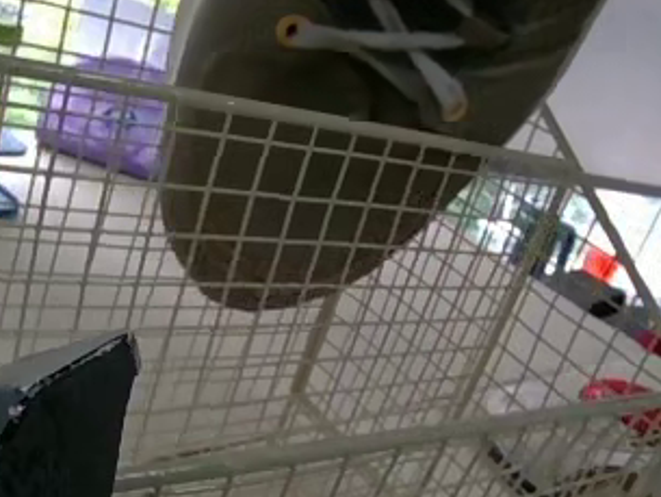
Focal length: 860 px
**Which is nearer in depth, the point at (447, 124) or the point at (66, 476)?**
the point at (66, 476)

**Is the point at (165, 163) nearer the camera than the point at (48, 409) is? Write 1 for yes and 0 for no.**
0

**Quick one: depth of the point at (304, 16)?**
204 mm

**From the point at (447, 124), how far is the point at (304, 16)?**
50 mm

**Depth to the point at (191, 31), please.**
223 mm

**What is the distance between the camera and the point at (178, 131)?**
212 mm

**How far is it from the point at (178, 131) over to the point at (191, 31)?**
29 mm

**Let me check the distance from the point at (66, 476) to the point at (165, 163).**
154 mm

